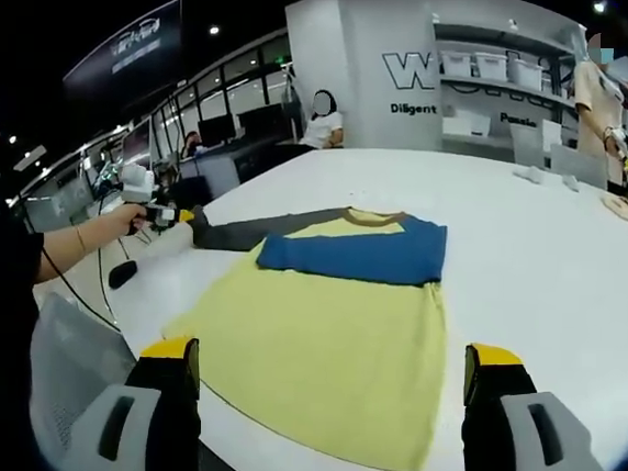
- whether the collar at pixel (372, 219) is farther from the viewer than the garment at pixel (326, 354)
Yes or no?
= yes
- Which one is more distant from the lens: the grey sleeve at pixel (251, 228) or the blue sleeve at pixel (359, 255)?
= grey sleeve
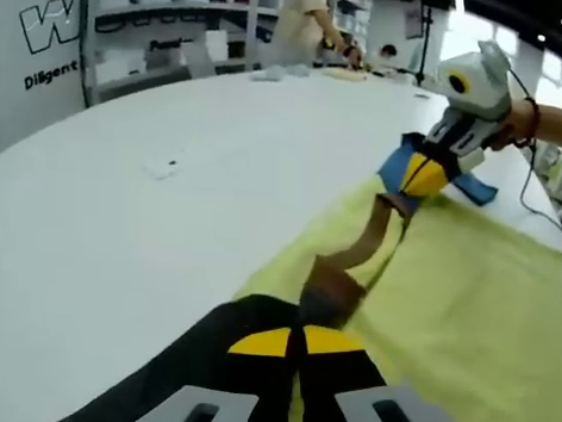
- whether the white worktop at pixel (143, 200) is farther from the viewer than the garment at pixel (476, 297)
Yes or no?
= yes
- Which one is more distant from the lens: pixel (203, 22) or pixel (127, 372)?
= pixel (203, 22)
